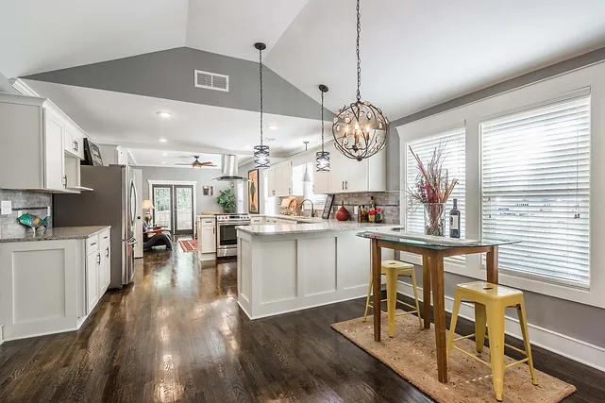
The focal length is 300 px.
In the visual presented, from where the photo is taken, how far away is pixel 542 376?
209 cm

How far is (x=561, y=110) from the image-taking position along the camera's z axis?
95.8 inches

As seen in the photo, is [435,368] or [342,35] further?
[342,35]

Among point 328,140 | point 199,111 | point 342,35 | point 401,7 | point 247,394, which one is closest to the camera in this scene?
point 247,394

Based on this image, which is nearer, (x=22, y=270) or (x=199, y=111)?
(x=22, y=270)

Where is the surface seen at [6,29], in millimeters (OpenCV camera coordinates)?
(-2319, -1344, 2344)

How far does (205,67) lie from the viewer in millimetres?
3664

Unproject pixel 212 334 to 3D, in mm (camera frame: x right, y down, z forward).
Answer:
(-834, 1237, 2785)

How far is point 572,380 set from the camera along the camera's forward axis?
2061mm

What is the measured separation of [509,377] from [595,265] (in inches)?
42.0

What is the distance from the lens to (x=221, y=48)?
11.7 feet

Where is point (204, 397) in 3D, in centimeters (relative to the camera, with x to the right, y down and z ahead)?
(-62, 124, 189)

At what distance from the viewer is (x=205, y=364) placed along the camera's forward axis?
89.4 inches

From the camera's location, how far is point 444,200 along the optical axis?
2.38 meters

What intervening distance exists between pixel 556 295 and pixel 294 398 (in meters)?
2.27

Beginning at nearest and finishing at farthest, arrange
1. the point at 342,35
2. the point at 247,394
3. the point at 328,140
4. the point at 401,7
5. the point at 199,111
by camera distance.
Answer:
the point at 247,394, the point at 401,7, the point at 342,35, the point at 199,111, the point at 328,140

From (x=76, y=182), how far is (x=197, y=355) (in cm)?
302

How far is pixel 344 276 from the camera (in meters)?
3.77

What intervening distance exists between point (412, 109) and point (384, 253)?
6.41 ft

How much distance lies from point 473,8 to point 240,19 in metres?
2.13

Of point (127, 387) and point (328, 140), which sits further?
point (328, 140)

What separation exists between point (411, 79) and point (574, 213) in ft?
6.46

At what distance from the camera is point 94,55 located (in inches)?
121
